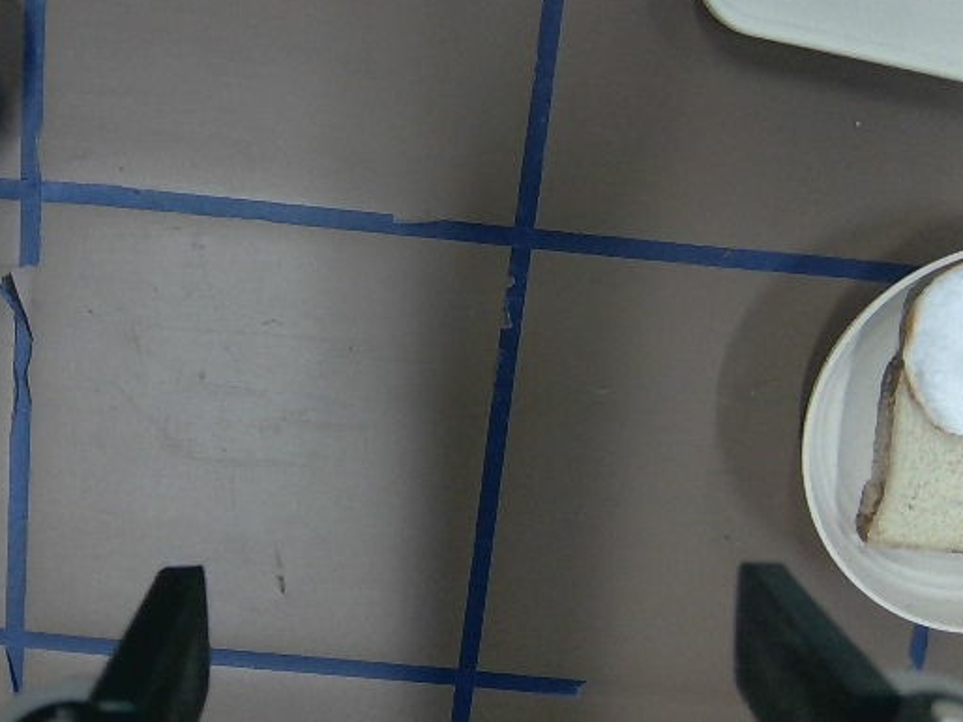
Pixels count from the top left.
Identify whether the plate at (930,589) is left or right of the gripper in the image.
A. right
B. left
A
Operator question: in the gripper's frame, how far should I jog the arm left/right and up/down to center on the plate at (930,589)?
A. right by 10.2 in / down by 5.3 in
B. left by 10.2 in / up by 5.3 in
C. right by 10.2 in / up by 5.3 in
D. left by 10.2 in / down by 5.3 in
A
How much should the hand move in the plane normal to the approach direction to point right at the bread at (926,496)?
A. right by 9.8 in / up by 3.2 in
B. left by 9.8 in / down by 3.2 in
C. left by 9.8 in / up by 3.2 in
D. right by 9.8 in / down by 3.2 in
D
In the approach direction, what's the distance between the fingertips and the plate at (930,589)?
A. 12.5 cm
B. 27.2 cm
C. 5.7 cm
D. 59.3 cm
B
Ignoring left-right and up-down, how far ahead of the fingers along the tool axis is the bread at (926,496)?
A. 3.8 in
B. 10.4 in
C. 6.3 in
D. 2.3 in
B
